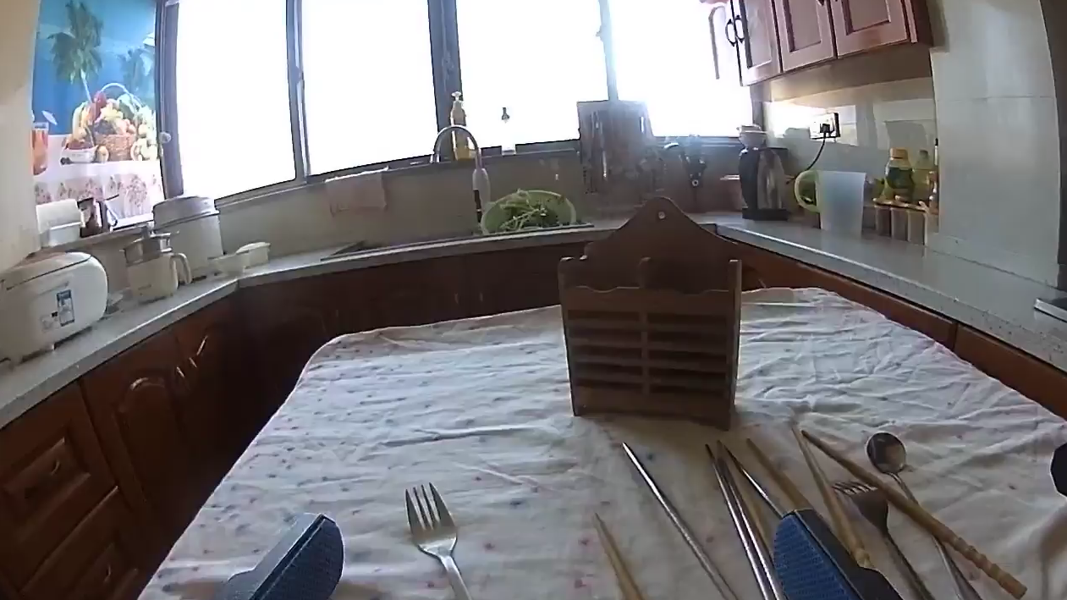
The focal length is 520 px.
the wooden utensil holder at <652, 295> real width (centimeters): 15
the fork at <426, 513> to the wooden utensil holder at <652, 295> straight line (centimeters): 23
